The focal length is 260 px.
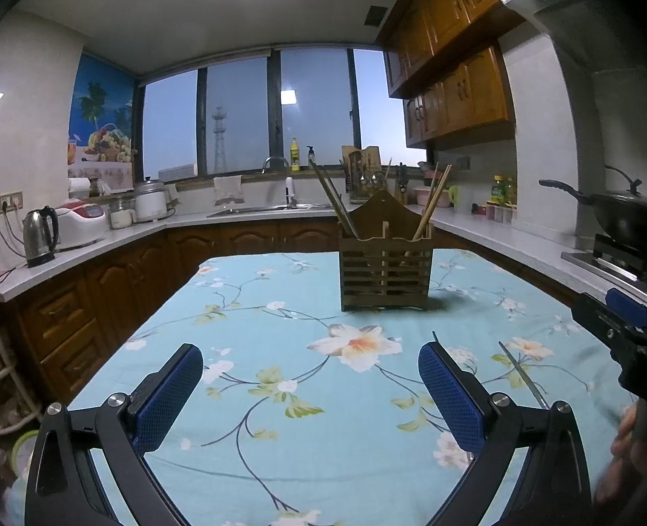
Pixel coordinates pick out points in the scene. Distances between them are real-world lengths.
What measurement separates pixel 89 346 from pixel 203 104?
2.074m

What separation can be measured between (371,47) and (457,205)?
164.0 centimetres

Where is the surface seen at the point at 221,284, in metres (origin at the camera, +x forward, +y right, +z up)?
(0.528, -0.217, -0.046)

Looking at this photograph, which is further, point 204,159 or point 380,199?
point 204,159

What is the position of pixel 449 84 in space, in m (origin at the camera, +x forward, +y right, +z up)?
(1.107, 0.729, 1.004)

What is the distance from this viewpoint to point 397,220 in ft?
1.412

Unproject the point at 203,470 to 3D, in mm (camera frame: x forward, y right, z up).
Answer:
(138, -90, -160)

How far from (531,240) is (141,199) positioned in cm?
218.5

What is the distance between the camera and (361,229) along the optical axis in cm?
43.7

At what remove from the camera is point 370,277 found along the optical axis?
0.397 m

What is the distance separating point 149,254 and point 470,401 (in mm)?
1534

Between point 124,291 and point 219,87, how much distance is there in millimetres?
1879

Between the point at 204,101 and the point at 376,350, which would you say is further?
the point at 204,101

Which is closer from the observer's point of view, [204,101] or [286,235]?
[286,235]

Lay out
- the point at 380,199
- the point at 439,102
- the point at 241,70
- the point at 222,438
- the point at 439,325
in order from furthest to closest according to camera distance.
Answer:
the point at 241,70
the point at 439,102
the point at 380,199
the point at 439,325
the point at 222,438

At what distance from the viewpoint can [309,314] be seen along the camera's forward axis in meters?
0.403

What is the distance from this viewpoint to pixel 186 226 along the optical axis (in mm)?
1391

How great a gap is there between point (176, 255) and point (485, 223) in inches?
66.22

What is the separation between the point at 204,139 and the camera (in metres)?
1.915

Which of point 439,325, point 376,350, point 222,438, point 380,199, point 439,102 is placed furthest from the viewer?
point 439,102

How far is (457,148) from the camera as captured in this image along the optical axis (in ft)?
5.367

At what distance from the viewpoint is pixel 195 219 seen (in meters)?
1.458

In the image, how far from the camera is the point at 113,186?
1.576 m
